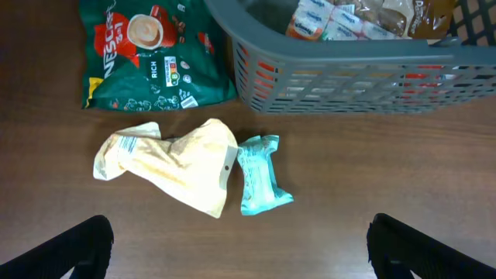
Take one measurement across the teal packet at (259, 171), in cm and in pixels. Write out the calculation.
Actual size ≈ 11.5 cm
Edge pixels: (252, 137), (268, 210)
Size in the image = √((268 − 252)² + (210 − 137)²) = 75 px
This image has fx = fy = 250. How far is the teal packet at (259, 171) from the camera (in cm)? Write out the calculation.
Distance from the camera = focal length × actual size ÷ size in the image = 250 × 11.5 ÷ 75 = 38.3 cm
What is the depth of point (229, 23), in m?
0.158
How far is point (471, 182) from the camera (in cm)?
45.8
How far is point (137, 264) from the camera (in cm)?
37.6
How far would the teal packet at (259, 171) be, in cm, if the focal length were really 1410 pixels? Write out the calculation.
Distance from the camera = focal length × actual size ÷ size in the image = 1410 × 11.5 ÷ 75 = 216.2 cm
